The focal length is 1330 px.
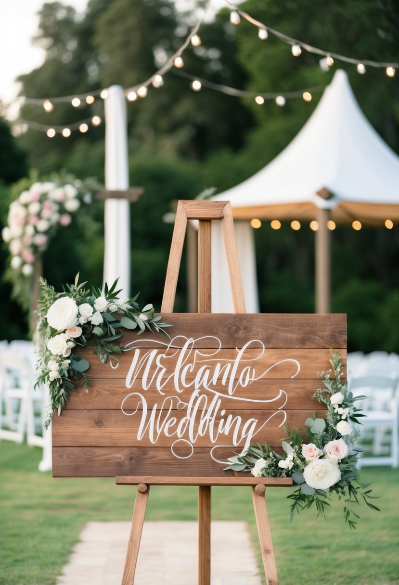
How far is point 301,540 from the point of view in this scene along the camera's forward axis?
708 cm

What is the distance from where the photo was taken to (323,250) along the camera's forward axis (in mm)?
12546

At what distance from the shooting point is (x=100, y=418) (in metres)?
4.84

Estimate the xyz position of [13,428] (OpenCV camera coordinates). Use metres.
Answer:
(-1.92, 1.41, 13.69)

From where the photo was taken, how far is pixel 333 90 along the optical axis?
14320 mm

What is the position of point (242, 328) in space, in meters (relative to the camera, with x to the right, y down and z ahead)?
(0.16, 0.13, 4.89)

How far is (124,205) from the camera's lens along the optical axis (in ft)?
35.3

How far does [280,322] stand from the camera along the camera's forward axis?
16.0 ft

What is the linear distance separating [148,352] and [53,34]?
1228 inches

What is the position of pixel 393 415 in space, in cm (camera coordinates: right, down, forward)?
(155, 99, 1060)

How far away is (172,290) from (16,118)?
29061 mm

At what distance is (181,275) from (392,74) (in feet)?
60.1

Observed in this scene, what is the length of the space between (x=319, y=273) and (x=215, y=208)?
7.49m

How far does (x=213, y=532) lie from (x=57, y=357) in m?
2.88

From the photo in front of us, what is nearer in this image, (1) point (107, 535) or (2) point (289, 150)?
(1) point (107, 535)

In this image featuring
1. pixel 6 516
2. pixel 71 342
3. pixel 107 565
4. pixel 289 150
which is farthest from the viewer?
pixel 289 150

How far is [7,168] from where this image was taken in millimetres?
22788

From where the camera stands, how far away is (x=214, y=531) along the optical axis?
7414 millimetres

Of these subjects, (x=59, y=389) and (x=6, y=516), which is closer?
(x=59, y=389)

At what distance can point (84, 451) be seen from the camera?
4.81m

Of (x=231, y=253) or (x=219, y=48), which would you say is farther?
(x=219, y=48)

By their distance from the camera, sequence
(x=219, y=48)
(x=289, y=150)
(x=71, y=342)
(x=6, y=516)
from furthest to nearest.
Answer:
(x=219, y=48), (x=289, y=150), (x=6, y=516), (x=71, y=342)

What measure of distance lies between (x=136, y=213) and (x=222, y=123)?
7743 millimetres
